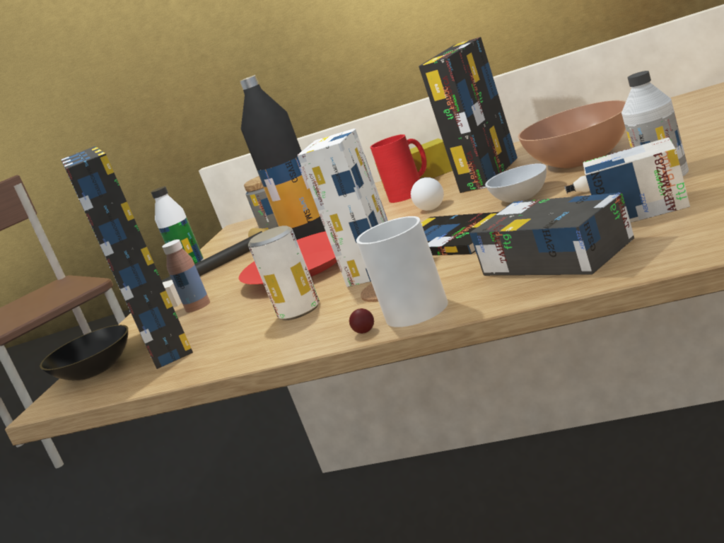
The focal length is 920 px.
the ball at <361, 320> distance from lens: 115 cm
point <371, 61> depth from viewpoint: 399 cm
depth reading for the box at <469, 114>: 159 cm
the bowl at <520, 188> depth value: 143 cm
